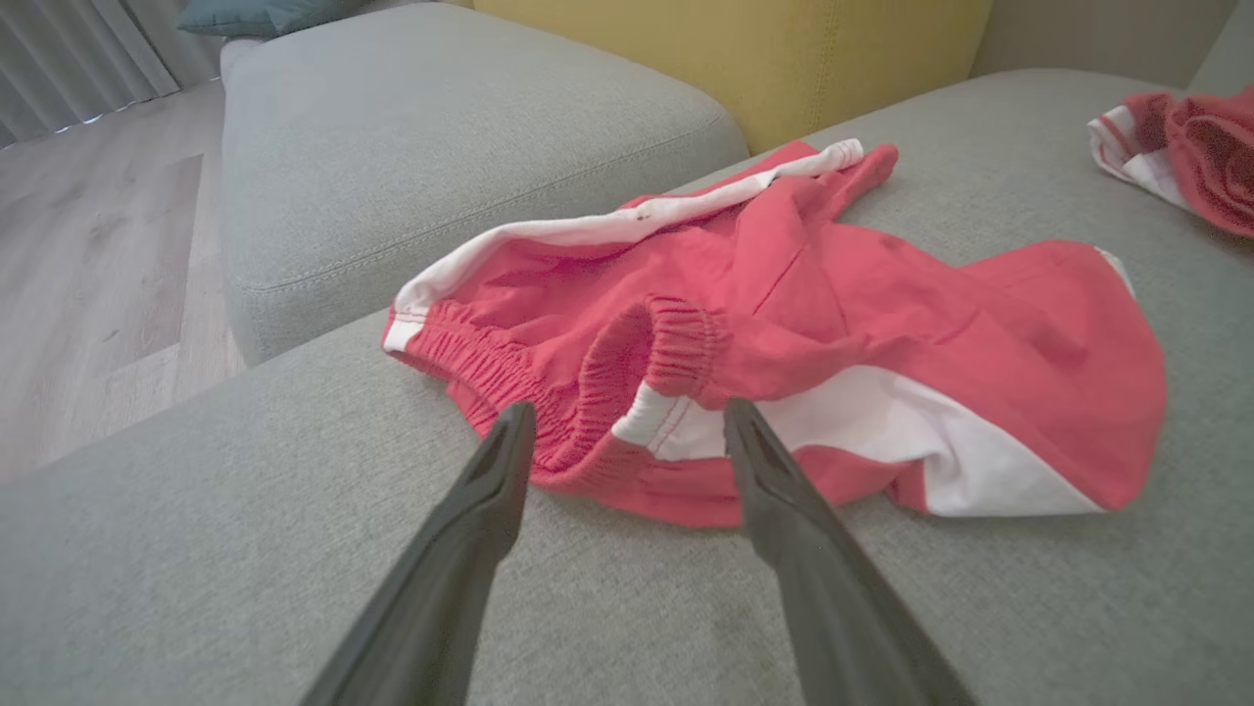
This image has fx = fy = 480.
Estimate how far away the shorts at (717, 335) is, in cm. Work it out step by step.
Actual size ≈ 28.5 cm
Edges: (382, 347), (1146, 320)
Apparent size = √((1146 − 382)² + (347 − 320)²) = 764 px
Distance = focal length × actual size / apparent size = 480 × 28.5 / 764 = 17.9 cm
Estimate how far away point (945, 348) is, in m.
0.153
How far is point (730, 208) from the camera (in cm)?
25.4
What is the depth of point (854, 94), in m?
0.507
